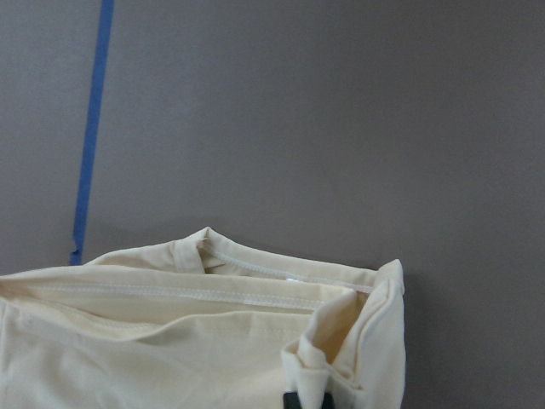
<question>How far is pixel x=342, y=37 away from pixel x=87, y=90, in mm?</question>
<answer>About 194mm apart.</answer>
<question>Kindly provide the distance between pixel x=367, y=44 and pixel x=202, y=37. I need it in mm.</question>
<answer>118mm or so.</answer>
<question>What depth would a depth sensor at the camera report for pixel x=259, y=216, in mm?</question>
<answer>It's 283mm away.</answer>
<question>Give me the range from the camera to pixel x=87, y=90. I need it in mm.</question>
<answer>Pixel x=87, y=90 sits about 301mm away.</answer>
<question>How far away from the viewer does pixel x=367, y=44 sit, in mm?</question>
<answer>Roughly 269mm.</answer>
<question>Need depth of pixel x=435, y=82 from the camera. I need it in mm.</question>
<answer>Roughly 263mm from the viewpoint.</answer>
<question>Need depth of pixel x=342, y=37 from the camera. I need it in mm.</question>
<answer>That's 272mm.</answer>
